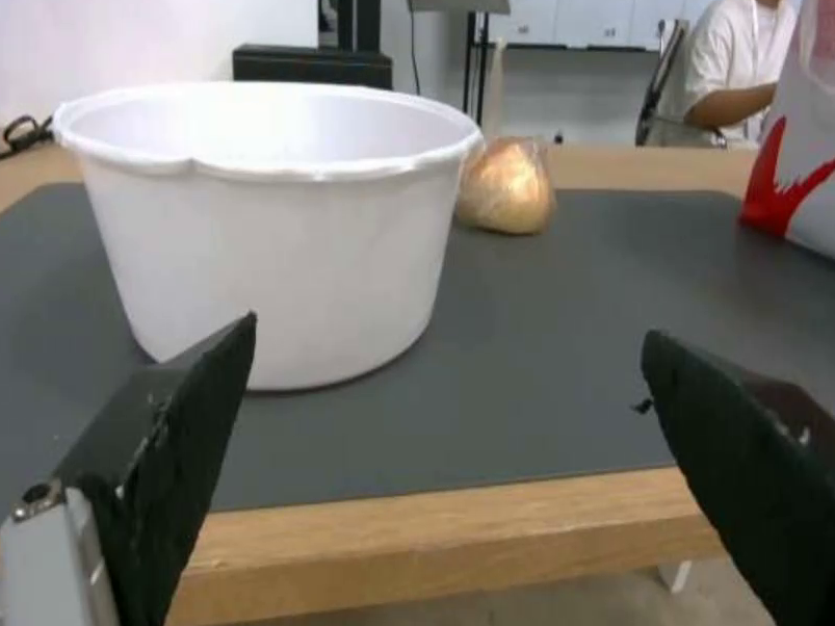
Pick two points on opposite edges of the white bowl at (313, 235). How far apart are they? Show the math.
Real span ≈ 17.5 cm
Edges: (101, 235), (447, 235)
Span in pixels = 447 − 101 = 346 px
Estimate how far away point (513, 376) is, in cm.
28.9
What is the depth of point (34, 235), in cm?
39.5
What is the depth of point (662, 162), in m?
0.78
